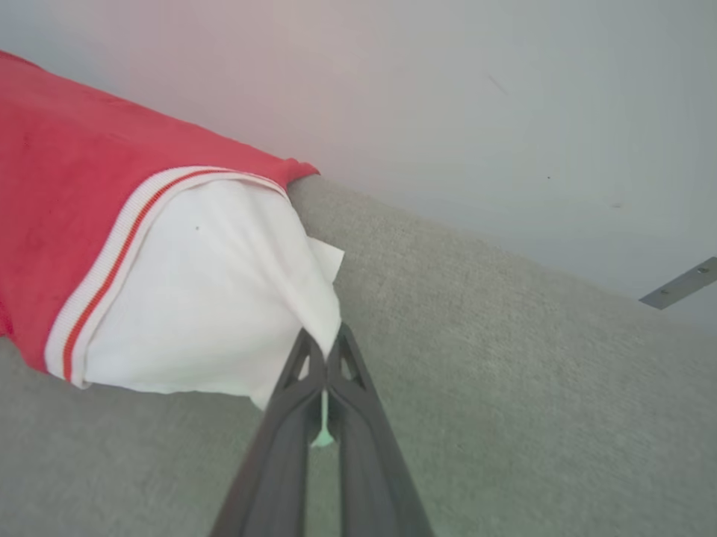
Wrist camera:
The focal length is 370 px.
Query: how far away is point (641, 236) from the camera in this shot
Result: That's 380 mm.
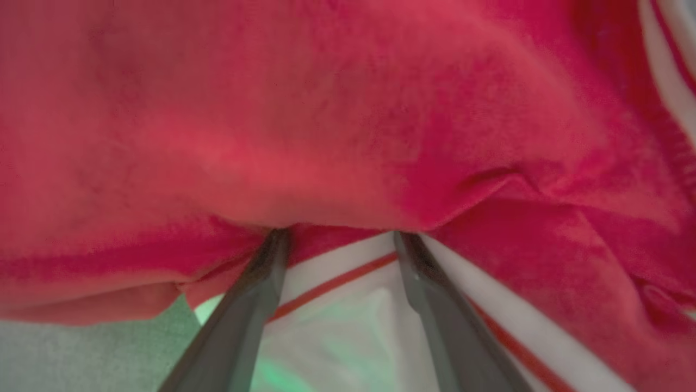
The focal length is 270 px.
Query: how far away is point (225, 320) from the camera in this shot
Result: That's 64 mm.
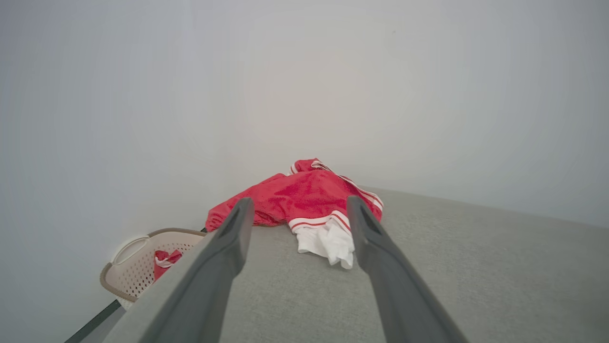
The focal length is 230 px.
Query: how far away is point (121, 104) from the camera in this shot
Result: That's 555 mm.
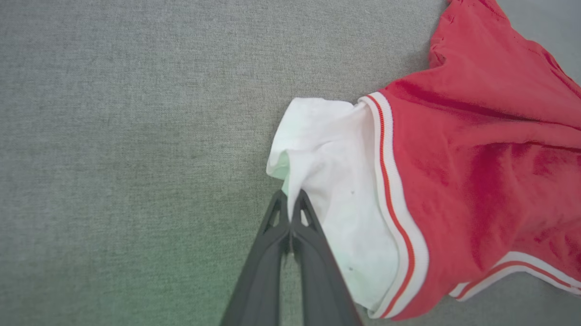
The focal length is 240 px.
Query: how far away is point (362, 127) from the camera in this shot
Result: That's 148 mm.
